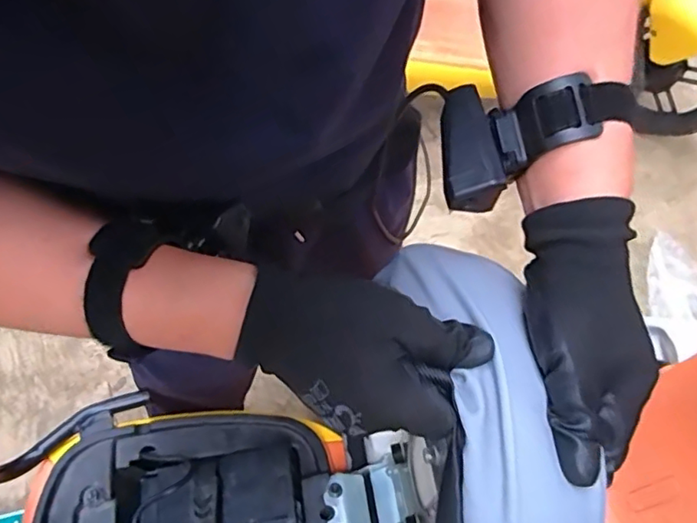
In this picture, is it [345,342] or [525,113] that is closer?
[345,342]

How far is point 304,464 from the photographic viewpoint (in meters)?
0.627

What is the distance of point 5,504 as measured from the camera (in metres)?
1.164

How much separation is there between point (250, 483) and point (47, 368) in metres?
0.961

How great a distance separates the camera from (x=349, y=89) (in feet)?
0.976

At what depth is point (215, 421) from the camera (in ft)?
2.107

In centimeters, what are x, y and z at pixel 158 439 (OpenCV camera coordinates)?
(-21.4, 20.2, 62.7)

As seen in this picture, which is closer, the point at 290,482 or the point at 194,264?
the point at 194,264

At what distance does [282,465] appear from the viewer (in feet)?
1.969

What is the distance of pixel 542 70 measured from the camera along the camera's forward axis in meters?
0.325

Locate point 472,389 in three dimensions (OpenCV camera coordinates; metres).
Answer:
(0.066, 0.069, 0.305)

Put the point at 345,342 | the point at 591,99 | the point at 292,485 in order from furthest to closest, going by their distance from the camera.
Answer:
1. the point at 292,485
2. the point at 591,99
3. the point at 345,342

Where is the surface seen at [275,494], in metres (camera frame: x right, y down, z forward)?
(-0.077, 0.245, 0.585)

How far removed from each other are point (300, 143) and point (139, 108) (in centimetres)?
9.3

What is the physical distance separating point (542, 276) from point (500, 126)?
87mm

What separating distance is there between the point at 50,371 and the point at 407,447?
1.102 m

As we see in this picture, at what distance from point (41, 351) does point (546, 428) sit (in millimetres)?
1345

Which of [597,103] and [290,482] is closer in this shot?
[597,103]

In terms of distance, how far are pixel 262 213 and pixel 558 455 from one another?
0.773 ft

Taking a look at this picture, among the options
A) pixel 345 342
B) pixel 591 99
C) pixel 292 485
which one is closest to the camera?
pixel 345 342

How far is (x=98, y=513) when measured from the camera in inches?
22.91

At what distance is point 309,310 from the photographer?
0.286 m

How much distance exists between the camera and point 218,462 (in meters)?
0.605
